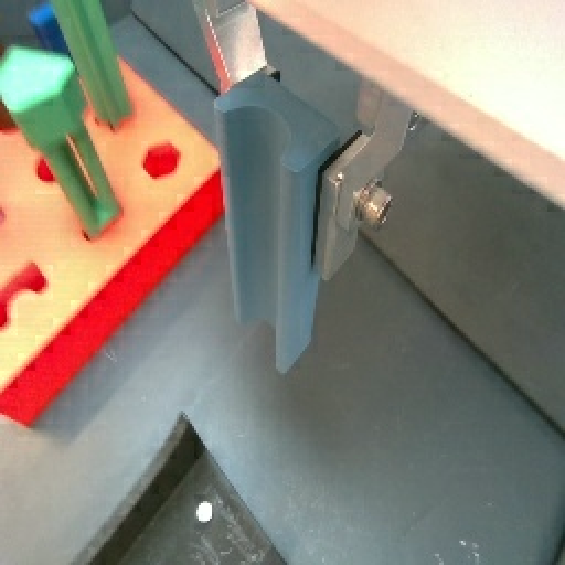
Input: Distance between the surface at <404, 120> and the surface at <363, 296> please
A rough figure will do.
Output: 23 centimeters
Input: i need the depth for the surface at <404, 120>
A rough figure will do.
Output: 10 centimeters
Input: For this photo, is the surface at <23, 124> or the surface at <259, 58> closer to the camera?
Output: the surface at <259, 58>
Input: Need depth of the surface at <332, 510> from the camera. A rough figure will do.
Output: 25 centimeters
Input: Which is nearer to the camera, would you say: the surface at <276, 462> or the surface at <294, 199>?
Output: the surface at <294, 199>
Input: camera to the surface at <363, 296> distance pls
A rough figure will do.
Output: 32 centimeters
